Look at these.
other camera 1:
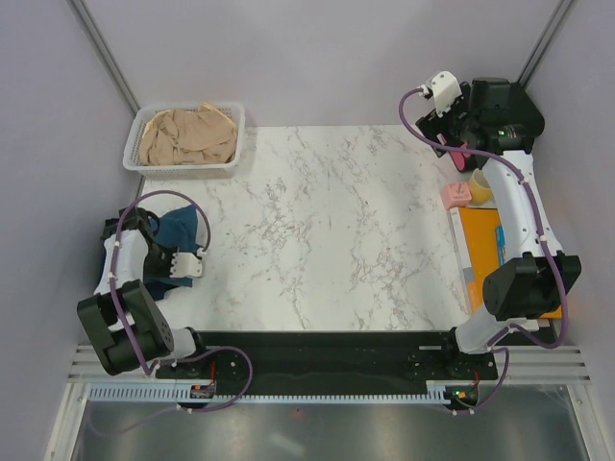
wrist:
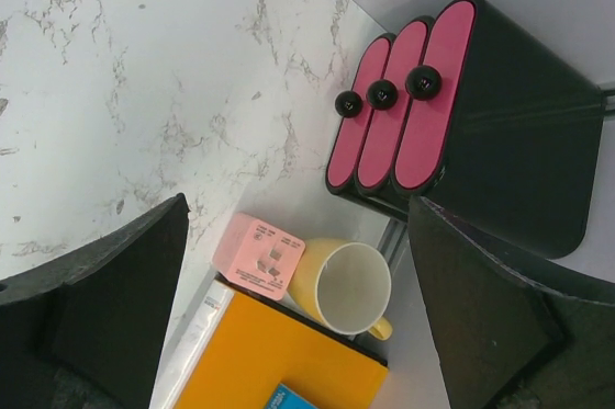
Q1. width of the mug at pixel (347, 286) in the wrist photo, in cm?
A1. That'd be about 9.1 centimeters.

